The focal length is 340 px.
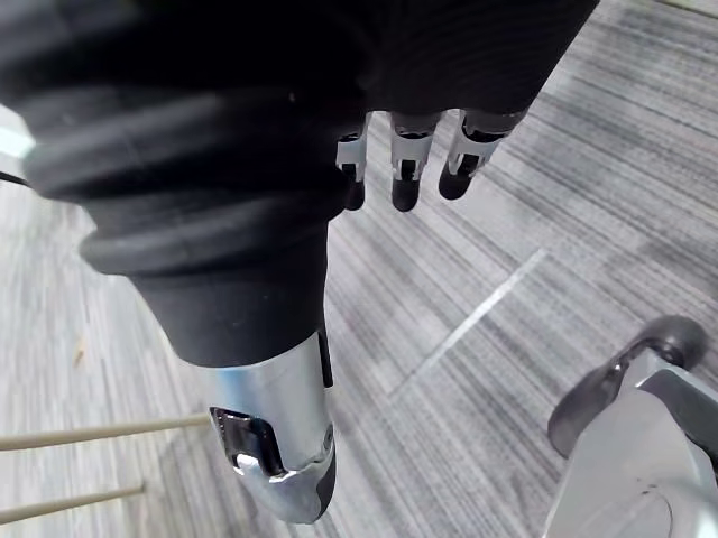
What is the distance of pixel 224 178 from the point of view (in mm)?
51

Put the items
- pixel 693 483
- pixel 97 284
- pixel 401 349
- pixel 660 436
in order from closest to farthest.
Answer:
pixel 693 483
pixel 660 436
pixel 401 349
pixel 97 284

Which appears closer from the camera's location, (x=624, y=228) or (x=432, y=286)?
(x=624, y=228)

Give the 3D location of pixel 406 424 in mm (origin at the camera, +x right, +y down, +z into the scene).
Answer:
(88, 223, 531)

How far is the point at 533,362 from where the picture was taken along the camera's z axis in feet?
1.468

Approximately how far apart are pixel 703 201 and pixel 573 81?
240 mm

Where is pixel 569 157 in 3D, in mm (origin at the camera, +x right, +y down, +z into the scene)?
(306, -174, 475)

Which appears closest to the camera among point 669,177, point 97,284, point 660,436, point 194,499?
point 660,436

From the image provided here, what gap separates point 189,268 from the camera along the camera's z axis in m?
0.054

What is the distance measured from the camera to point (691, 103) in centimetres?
40.6

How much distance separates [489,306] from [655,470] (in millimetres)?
374

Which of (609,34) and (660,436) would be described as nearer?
(660,436)

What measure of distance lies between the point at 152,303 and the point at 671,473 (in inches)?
7.17

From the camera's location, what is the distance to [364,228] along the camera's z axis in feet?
2.189

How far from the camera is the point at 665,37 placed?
1.410 feet

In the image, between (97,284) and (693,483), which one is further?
(97,284)

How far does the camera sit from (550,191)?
1.574 ft

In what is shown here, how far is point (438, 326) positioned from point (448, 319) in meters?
0.019

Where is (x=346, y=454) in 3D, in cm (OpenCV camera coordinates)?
(-0.7, 29.8, 58.6)

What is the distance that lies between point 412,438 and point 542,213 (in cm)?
38.2

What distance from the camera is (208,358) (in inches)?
2.52

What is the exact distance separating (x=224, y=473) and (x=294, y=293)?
0.860 metres

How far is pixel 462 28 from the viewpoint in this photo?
61mm
